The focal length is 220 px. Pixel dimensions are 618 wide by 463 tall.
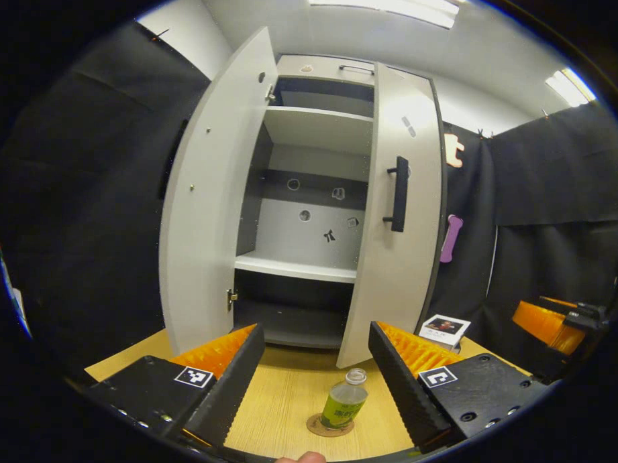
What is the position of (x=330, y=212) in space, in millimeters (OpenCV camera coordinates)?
(73, -73, 739)

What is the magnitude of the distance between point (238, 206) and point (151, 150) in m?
0.793

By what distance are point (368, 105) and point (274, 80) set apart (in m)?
0.320

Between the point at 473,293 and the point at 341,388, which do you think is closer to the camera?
the point at 341,388

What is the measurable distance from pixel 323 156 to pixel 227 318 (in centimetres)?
63.9

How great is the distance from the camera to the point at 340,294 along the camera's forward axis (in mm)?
734

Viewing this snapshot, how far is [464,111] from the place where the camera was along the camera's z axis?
39.83 inches

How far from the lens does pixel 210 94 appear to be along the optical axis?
0.203m

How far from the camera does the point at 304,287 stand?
0.731m

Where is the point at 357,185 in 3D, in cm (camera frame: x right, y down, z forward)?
(16.7, -18.1, 73.1)

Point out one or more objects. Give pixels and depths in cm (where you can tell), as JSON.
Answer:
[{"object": "cabinet", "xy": [319, 189], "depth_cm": 73.2}, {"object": "round coaster", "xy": [316, 425]}]

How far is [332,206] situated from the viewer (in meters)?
0.737

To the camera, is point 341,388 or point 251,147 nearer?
point 341,388

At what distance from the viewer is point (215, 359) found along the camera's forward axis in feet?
0.294

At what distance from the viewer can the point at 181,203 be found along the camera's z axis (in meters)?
0.218

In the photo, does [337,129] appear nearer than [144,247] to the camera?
Yes

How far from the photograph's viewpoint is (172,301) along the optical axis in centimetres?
20.6

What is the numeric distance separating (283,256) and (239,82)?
61.7cm
